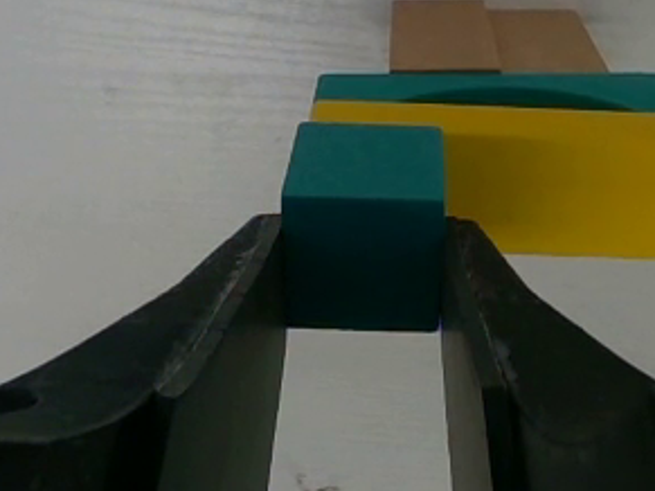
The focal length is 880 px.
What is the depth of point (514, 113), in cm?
16.1
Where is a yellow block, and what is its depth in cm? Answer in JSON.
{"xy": [566, 183], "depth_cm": 15.6}
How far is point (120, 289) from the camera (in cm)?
27.5
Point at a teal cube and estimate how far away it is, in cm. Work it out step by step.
Pixel: (365, 190)
Edge pixels: (363, 127), (363, 329)
Size in the image = 329 - 127 = 202 px
Physical size ≈ 3.3 cm
Depth = focal length × physical size / size in the image = 880 × 3.3 / 202 = 14.4 cm
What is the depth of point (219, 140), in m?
0.252
